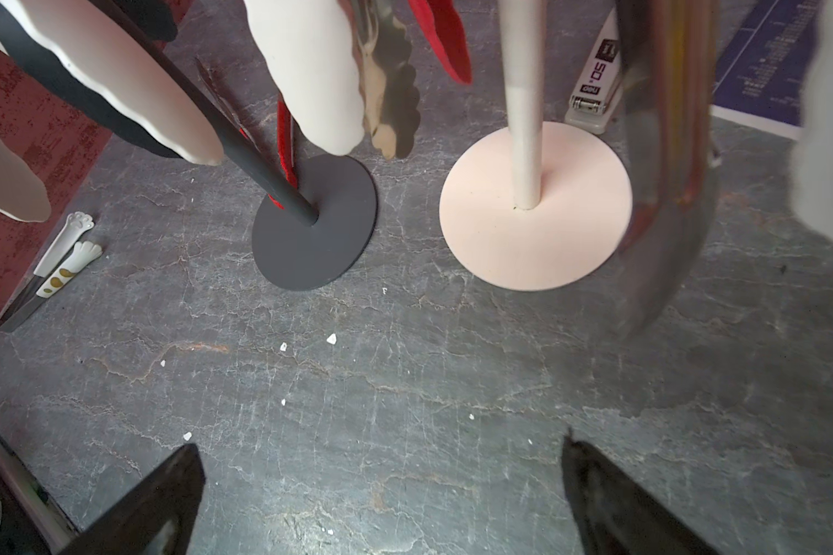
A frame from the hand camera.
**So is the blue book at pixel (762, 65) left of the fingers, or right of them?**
Right

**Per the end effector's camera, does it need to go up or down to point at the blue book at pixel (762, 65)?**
Up

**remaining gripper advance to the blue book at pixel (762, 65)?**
23.0 cm

